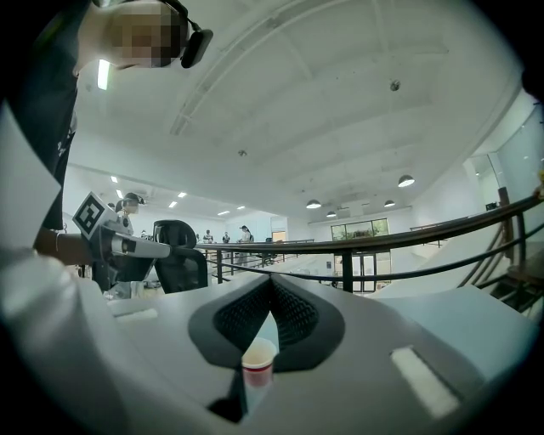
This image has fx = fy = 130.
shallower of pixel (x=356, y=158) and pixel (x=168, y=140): pixel (x=168, y=140)
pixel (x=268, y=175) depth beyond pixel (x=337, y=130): 204 cm
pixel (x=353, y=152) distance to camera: 346 cm
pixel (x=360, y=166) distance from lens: 411 cm
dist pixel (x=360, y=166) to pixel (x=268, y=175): 353 cm
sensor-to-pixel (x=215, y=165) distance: 327 cm
